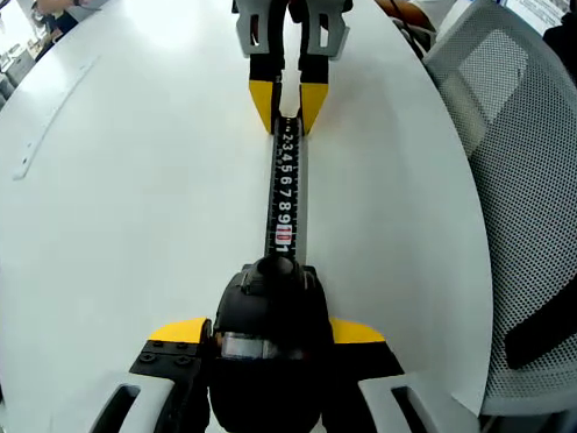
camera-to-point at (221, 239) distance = 176 mm.
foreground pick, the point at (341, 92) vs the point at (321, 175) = The point at (321, 175).
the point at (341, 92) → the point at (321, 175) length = 109 mm.
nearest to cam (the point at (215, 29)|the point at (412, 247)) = The point at (412, 247).
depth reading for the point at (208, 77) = 250 mm.
